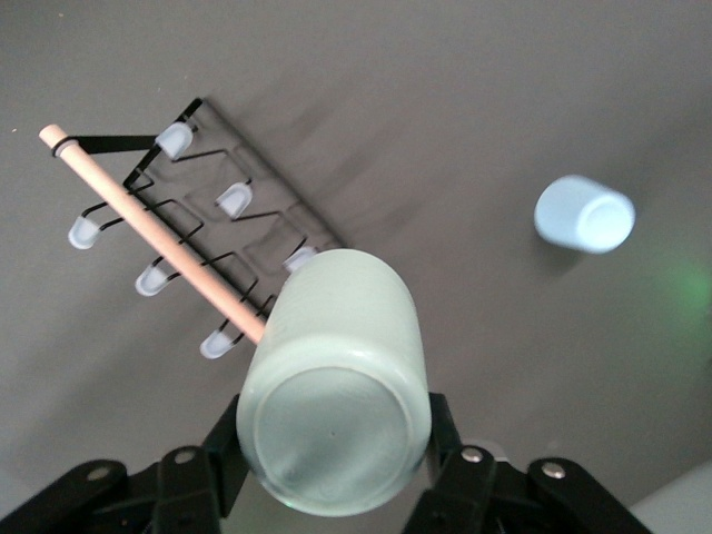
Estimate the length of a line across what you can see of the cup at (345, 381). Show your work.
Real size ≈ 10.3 cm
Opposite edges: (302, 512), (385, 264)
Size in the image = √((385 - 302)² + (512 - 264)²) = 262 px
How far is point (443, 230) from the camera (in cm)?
49.7
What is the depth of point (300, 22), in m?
0.431
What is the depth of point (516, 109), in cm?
46.2
